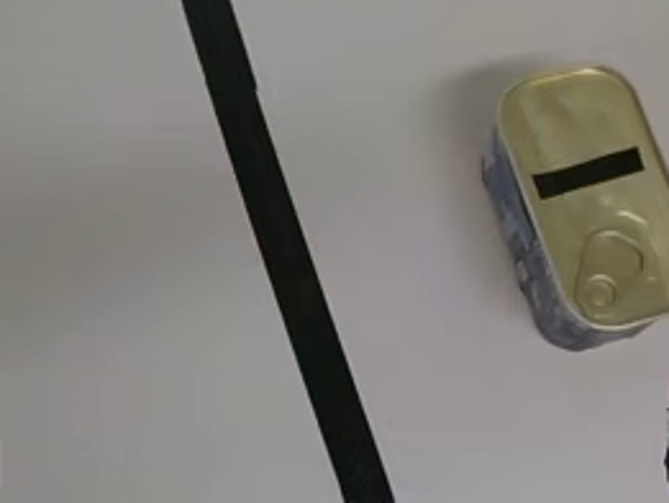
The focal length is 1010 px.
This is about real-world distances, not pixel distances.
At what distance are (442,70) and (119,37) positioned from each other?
0.134 m

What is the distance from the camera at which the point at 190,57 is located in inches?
16.66

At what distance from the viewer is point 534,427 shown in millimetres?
382

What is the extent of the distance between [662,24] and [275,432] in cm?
24.6

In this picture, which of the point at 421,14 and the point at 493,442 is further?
the point at 421,14

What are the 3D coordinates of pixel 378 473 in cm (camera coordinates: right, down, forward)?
(1.6, 8.3, 37.3)

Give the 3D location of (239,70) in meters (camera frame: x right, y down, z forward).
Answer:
(-0.039, -0.074, 0.423)

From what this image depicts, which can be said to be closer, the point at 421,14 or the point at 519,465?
the point at 519,465

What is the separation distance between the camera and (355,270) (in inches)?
15.67

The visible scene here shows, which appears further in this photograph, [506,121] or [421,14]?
[421,14]

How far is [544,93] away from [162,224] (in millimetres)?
155

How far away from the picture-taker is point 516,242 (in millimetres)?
389

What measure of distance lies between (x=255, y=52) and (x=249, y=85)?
16 millimetres

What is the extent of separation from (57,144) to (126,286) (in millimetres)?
65

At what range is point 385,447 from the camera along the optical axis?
0.377 metres

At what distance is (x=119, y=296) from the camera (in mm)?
389

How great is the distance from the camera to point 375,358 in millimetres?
387

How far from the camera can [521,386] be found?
38.7cm

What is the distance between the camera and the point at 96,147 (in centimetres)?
40.8

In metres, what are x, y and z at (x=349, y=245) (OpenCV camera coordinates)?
(0.007, -0.002, 0.401)

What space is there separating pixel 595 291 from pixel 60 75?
0.229m
